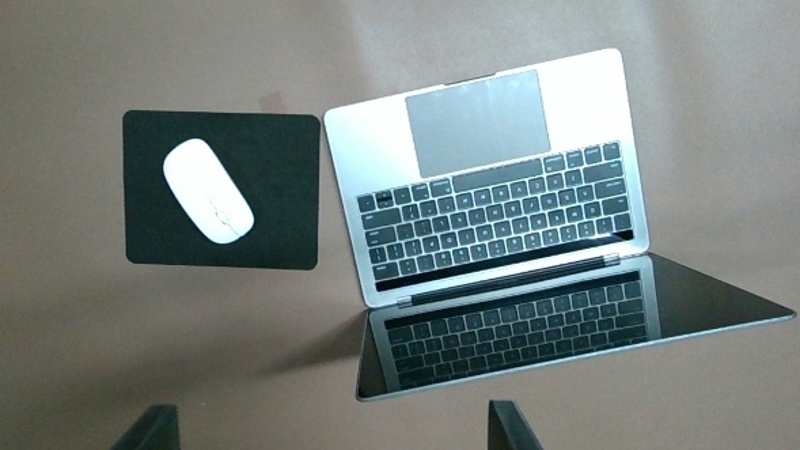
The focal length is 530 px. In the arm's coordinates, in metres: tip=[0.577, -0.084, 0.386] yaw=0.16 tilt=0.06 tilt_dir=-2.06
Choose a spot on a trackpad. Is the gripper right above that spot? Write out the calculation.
Trackpad: at (481, 121)
Going straight down, the gripper lands at: (373, 225)
Error right in the picture ≈ 0.111 m
Error up in the picture ≈ 0.103 m
Picture right, in the arm's axes = (cos(yaw), sin(yaw)) = (cos(0.16), sin(0.16)) = (0.987, 0.159)
Picture up, in the arm's axes = (-sin(yaw), cos(yaw)) = (-0.159, 0.987)
Move = error right × picture right + error up × picture up = 0.111 × (0.987, 0.159) + 0.103 × (-0.159, 0.987) = (0.093, 0.119) m
New position = tip + move = (0.577, -0.084) + (0.093, 0.119) = (0.670, 0.035) m
Length of the move = √(0.093² + 0.119²) = 0.151 m
Lined up (within 0.02 m)? 0.151 ≥ 0.02, so no
